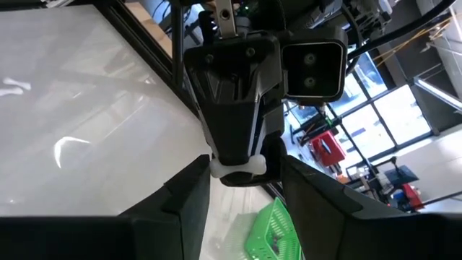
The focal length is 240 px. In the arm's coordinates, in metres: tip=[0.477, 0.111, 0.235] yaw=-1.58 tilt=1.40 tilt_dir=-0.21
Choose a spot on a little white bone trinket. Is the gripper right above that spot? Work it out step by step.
Little white bone trinket: pixel (240, 168)
Spot straight below the gripper: (252, 168)
Gap right in the image ≈ -0.006 m
Gap up in the image ≈ -0.003 m
Image right, in the arm's axes = (cos(yaw), sin(yaw)) = (cos(-1.58), sin(-1.58)) = (-0.009, -1.000)
Image up, in the arm's axes = (-sin(yaw), cos(yaw)) = (1.000, -0.009)
Move = gap right × image right + gap up × image up = -0.006 × (-0.009, -1.000) + (-0.003) × (1.000, -0.009) = (-0.003, 0.006) m
New position = tip + move = (0.477, 0.111) + (-0.003, 0.006) = (0.474, 0.117) m
Distance to move = √((-0.003)² + 0.006²) = 0.007 m
Lined up (within 0.02 m)? 0.007 < 0.02, so yes
